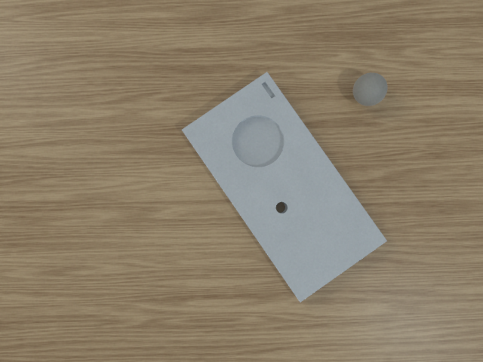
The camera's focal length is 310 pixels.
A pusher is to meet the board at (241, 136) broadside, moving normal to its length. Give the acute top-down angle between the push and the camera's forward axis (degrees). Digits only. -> 55
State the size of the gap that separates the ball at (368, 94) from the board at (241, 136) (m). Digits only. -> 0.055
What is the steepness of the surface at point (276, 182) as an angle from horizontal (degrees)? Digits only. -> 0
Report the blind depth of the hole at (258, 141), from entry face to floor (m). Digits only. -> 0.005
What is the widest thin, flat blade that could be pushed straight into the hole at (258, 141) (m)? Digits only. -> 0.049
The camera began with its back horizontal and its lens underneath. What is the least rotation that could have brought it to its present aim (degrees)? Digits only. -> 3
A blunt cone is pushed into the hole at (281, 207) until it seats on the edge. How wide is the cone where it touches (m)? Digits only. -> 0.011
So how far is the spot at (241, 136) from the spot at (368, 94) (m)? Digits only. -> 0.123
